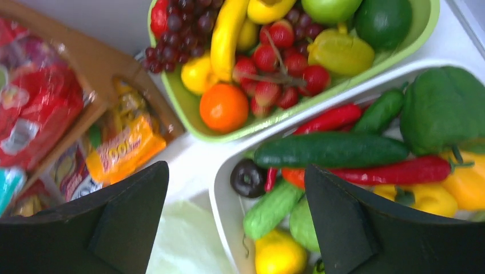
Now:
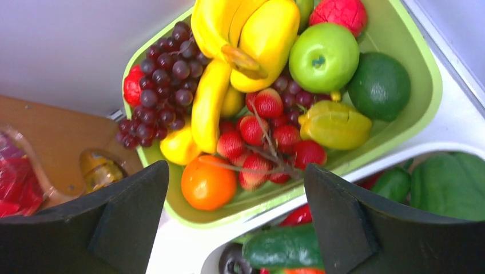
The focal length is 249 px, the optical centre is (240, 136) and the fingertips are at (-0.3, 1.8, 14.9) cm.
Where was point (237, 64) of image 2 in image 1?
out of view
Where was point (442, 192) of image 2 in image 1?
[428, 95]
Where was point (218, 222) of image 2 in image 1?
[232, 135]
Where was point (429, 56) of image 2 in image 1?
out of view
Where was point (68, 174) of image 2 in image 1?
[104, 87]
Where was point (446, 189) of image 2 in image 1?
[432, 92]
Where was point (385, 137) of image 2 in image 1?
[383, 59]
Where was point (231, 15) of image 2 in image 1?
out of view
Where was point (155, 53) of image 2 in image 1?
out of view
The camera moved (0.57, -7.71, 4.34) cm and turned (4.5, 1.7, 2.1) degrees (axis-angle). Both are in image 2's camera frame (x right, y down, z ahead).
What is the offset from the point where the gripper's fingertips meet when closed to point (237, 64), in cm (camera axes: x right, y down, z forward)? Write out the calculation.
Same point in image 1: out of view, so can't triangulate
Depth by eye ≈ 23.7 cm
Right of the camera = (x − centre x) × depth ÷ focal length = (237 − 240) × 23.7 ÷ 249 = -0.3 cm
Down from the camera = (y − centre y) × depth ÷ focal length = (64 − 136) × 23.7 ÷ 249 = -6.9 cm
Offset = (right, down, depth) − fingertips = (-0.3, -6.9, 23.7) − (-0.3, 1.8, 14.9) = (0.0, -8.7, 8.8) cm
Between the fingers? no
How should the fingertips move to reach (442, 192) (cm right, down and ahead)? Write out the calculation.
Same point in image 1: (428, 95)
Lens distortion: small
Without the rotation = (428, 95) rotated by (-4.5, -1.7, -2.1) degrees = (414, 109)
Parallax in y = 109 − 192 = -83 px
Pixels from centre = 109 − 136 = -27 px
Depth = (focal length × move down − pixels from centre × move ahead) ÷ parallax = (249 × (-7.71) − (-27) × 4.34) ÷ (-83) = (-1919.79 − (-117.18)) ÷ (-83) = -1802.61 ÷ (-83) = 21.7 cm
Right of the camera ≈ 17.9 cm
Down from the camera ≈ 4.9 cm
Offset = (right, down, depth) − fingertips = (17.9, 4.9, 21.7) − (-0.3, 1.8, 14.9) = (18.2, 3.1, 6.8) cm
Between the fingers? no
